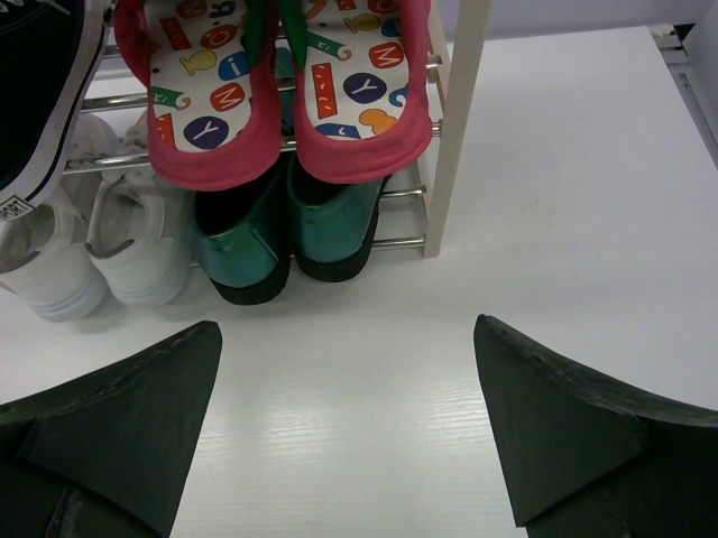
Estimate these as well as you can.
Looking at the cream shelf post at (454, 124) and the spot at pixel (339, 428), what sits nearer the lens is the cream shelf post at (454, 124).
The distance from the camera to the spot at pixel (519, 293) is 44 centimeters.
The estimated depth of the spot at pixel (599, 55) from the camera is 57 centimeters.
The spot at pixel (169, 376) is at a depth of 11 centimeters.
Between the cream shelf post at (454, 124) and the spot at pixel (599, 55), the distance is 42 centimeters.
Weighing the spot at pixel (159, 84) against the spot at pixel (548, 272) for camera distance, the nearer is the spot at pixel (159, 84).
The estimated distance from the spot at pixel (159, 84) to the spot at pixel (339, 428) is 31 centimeters.
